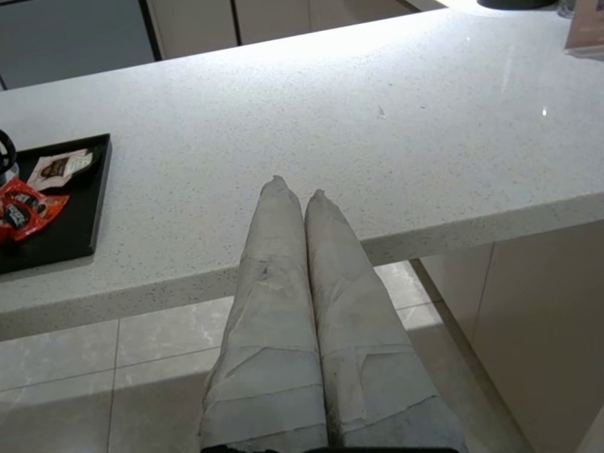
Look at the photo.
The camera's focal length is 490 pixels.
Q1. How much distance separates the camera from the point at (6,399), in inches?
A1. 52.1in

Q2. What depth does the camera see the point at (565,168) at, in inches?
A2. 21.0in

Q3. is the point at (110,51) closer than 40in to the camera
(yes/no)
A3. no

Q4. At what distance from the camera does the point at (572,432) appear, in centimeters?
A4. 94.4cm

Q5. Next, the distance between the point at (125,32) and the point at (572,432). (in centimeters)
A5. 195.0cm

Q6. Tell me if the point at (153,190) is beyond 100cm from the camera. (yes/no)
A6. no

